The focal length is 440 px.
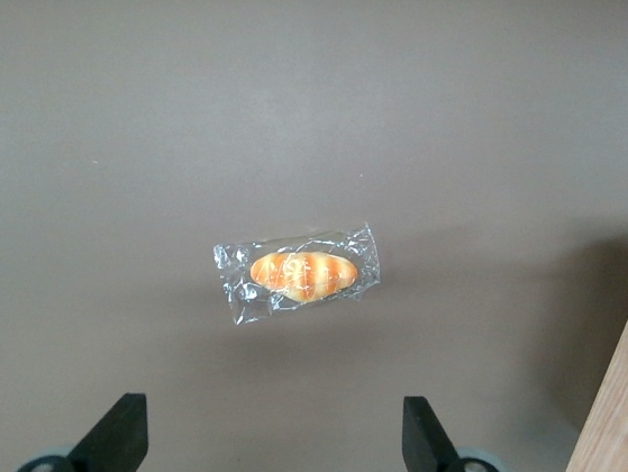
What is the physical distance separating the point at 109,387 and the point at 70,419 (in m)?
0.07

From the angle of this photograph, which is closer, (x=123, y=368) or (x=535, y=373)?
(x=123, y=368)

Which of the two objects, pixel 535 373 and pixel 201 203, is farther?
pixel 535 373

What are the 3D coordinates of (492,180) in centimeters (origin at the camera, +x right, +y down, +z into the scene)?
(23.0, -7.2, 56.6)

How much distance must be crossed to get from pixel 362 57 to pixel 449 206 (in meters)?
0.22

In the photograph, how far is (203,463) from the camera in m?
0.59

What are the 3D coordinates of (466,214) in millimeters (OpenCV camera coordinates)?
(198, -28, 569)

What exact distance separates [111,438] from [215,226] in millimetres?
443

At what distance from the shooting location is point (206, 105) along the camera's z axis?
0.53 m

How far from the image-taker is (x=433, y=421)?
12.7cm

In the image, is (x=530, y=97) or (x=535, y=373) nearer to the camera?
(x=530, y=97)

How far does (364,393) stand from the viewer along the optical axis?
1.928ft

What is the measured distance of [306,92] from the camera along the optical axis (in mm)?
539

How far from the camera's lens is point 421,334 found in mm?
584

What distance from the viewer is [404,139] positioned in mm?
553

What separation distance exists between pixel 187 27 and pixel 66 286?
0.36 m

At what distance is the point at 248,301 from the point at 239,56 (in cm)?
30.5

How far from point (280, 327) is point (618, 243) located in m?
0.47

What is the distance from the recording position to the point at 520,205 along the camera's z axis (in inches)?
22.55

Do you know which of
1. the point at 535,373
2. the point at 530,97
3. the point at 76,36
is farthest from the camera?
the point at 535,373

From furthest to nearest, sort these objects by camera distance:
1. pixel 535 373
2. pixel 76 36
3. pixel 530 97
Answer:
pixel 535 373
pixel 530 97
pixel 76 36

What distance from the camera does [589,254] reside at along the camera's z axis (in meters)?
0.59

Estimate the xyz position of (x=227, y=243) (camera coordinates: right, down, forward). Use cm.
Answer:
(-11.1, 0.9, 55.4)
